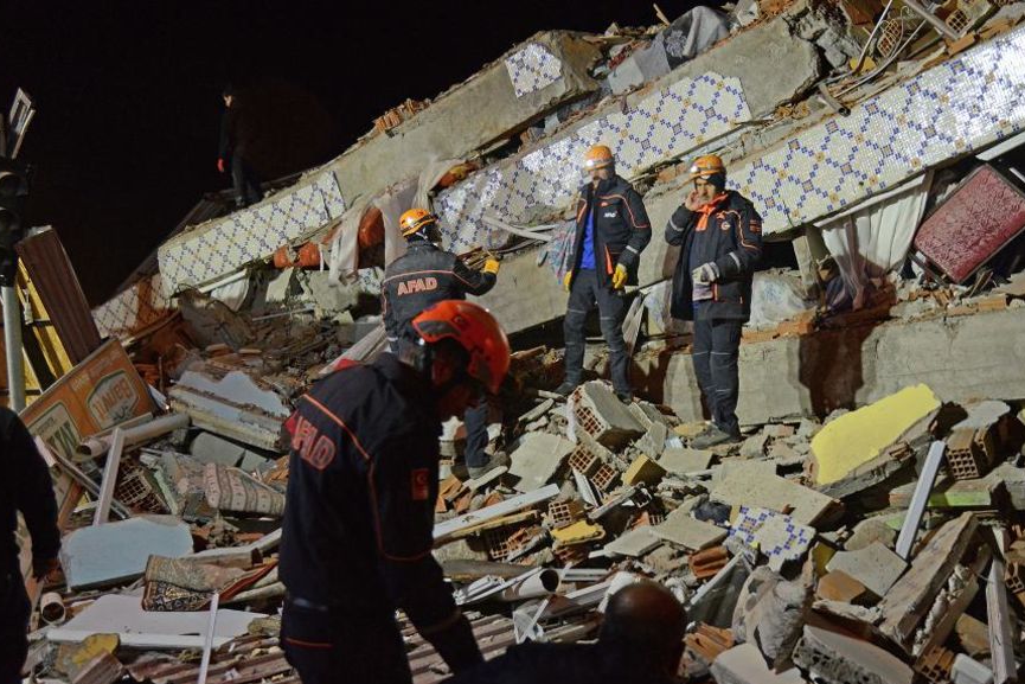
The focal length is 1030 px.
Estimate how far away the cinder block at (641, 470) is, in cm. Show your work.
Opposite edges: (623, 473), (666, 473)
True span: about 33.9 cm
Span in pixels = 666 - 623 = 43 px
Distance from the camera = focal length * true span / span in pixels = 1030 * 33.9 / 43 = 812.0 cm
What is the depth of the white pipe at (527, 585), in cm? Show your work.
Opposite edges: (501, 594), (560, 578)
True span: about 38.9 cm
Span in pixels = sqrt((560 - 501)^2 + (594 - 578)^2) = 61 px
Distance from the camera = focal length * true span / span in pixels = 1030 * 38.9 / 61 = 656.8 cm
